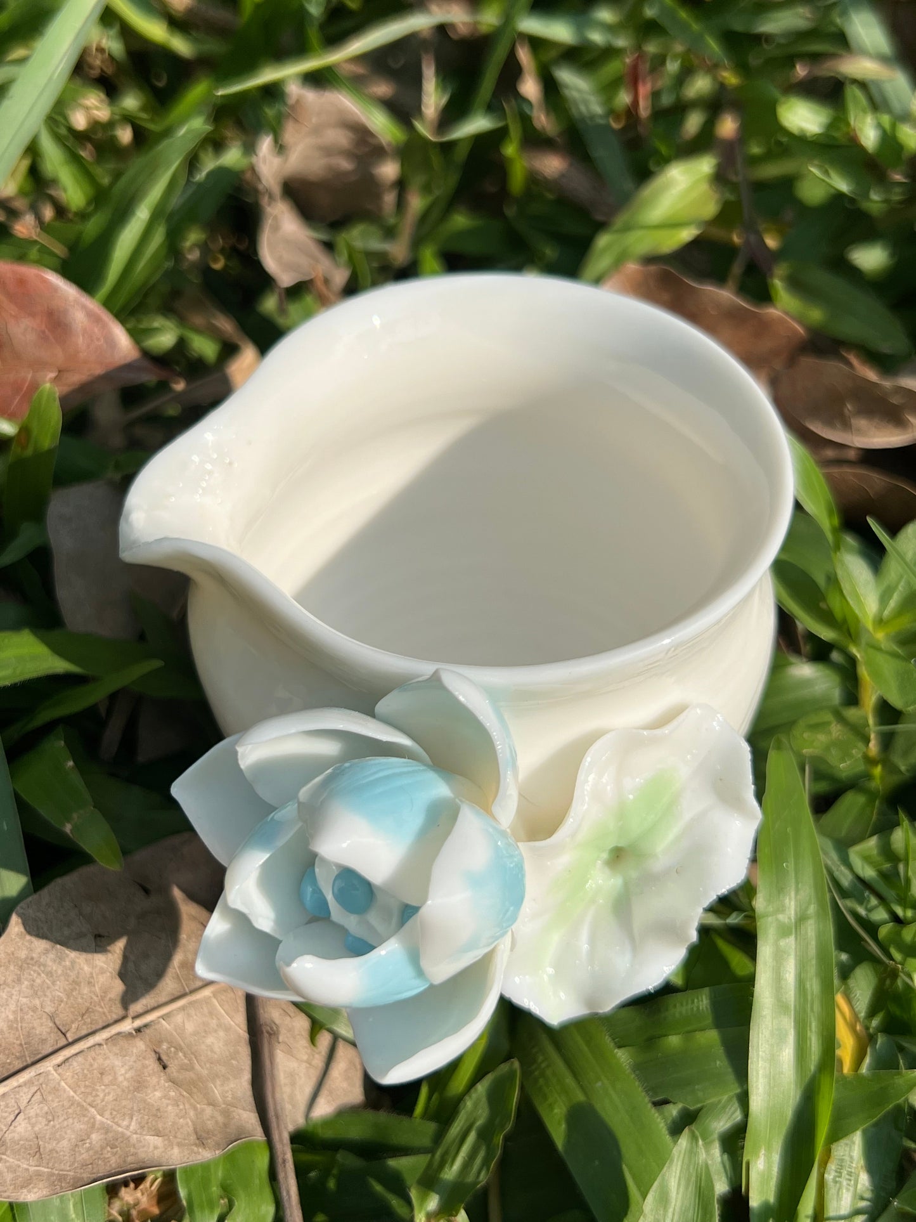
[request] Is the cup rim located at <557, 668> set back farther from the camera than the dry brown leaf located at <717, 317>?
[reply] No.
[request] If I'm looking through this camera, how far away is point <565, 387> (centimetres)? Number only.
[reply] 29.4
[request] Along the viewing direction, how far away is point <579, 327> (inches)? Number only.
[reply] 11.1
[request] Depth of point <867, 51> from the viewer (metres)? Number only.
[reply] 0.370
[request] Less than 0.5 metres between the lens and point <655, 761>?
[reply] Yes.
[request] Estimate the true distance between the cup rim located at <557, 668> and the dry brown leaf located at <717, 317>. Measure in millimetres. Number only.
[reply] 150
